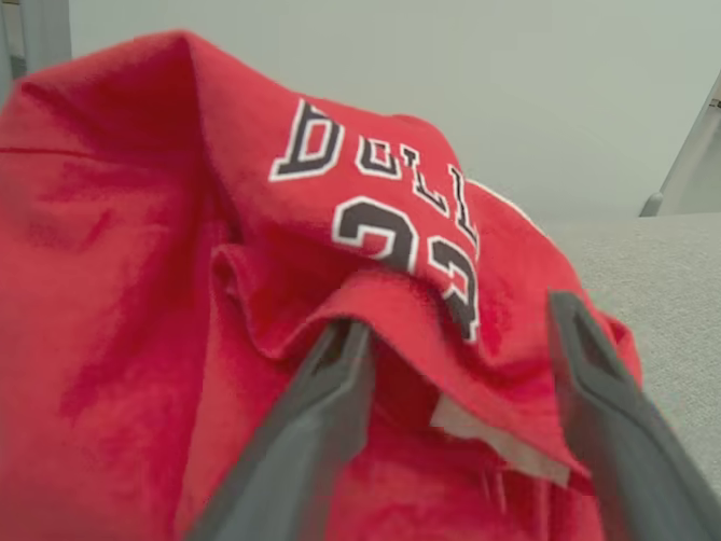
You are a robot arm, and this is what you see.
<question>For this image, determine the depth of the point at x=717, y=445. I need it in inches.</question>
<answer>Looks like 9.9 inches.</answer>
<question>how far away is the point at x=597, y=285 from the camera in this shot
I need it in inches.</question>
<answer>The camera is 14.8 inches from the point at x=597, y=285.</answer>
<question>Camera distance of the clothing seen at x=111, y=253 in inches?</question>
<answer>That's 4.9 inches.</answer>
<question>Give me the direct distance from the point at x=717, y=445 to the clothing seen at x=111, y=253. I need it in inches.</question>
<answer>Looks like 11.3 inches.</answer>
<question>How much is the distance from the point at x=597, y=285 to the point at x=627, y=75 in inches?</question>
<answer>The distance is about 21.7 inches.</answer>
